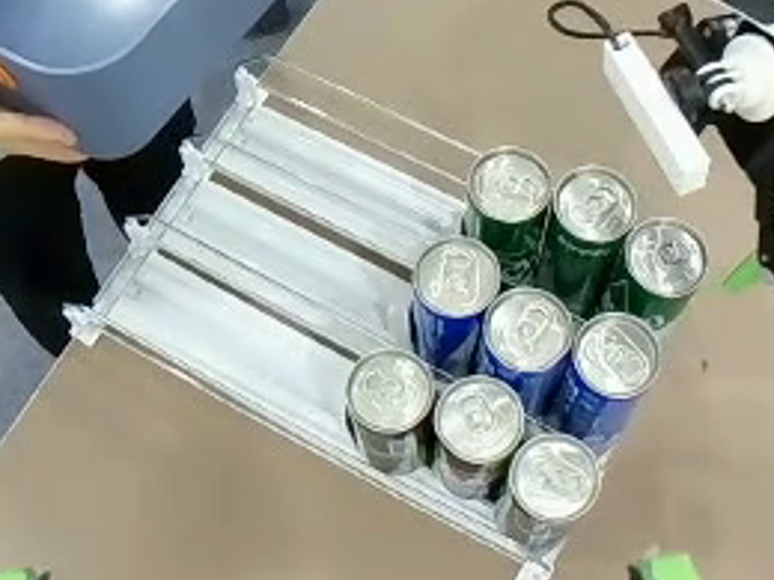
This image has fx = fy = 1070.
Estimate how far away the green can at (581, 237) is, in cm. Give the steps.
True size ≈ 4.7 cm
Opposite edges: (548, 223), (619, 254)
Size in the image = √((619 - 548)² + (254 - 223)²) = 77 px
Depth = focal length × true size / size in the image = 1070 × 4.7 / 77 = 65.3 cm
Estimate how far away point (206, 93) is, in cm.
195.5
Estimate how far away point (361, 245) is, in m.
0.78
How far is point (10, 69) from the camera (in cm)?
49.7
